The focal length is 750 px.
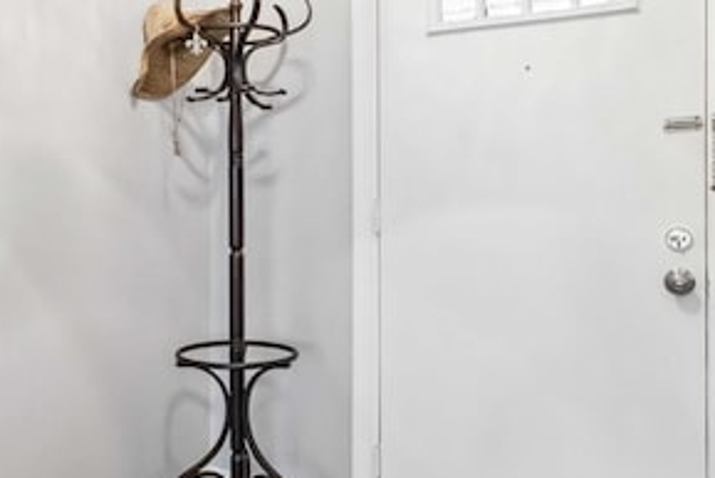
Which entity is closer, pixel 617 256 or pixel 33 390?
pixel 33 390

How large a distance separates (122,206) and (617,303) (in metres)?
1.48

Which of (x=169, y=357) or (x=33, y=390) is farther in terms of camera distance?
(x=169, y=357)

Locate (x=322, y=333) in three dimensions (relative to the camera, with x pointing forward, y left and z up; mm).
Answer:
(2633, 135, -321)

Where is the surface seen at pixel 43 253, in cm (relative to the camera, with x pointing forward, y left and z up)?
(198, 88, -4)

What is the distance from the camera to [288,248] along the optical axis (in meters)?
2.67

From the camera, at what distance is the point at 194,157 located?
8.72 ft

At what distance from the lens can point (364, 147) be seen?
2531mm

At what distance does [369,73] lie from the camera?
2.52 m

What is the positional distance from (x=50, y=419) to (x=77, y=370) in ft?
0.55

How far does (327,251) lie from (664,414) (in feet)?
3.50

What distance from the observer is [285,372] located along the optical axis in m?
2.70

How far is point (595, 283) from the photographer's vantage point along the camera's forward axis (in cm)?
233

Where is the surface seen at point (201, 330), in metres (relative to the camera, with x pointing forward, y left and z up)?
(2.73, 0.58, -0.34)

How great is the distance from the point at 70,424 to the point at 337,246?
1048 mm

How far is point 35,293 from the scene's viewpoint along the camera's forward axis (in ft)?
6.41

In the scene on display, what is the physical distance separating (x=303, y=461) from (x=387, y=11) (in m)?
1.56

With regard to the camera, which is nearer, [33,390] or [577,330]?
[33,390]

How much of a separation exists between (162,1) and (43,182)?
812mm

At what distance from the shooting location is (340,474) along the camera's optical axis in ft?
8.65

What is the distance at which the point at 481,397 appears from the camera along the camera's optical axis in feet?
8.08
